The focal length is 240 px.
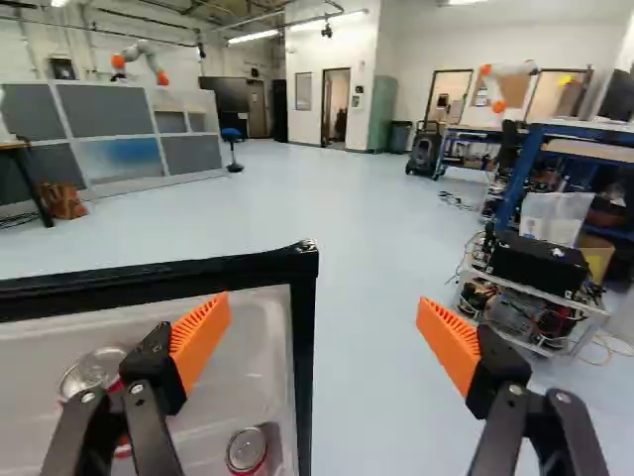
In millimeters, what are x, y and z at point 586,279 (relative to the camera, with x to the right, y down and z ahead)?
(1096, 122, 971)

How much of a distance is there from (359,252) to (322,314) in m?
0.729

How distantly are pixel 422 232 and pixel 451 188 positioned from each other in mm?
1924

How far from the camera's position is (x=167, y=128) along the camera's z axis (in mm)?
3010

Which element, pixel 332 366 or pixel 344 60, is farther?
pixel 344 60

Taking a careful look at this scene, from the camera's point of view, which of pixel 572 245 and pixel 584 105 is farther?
pixel 584 105

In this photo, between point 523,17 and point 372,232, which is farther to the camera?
point 523,17

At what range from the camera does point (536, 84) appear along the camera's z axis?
475.0 cm

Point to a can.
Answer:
(94, 373)

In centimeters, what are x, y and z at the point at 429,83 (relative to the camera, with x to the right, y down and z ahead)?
(246.6, -403.5, 566.4)

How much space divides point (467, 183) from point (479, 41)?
3.602 metres

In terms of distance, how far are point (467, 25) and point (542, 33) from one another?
1450 millimetres

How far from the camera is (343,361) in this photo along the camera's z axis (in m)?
1.009

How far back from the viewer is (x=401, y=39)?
562.1 cm

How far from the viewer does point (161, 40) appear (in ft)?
20.151

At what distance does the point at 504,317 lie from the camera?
112.6 cm

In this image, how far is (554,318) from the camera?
1.004m

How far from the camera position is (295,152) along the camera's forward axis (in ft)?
21.280
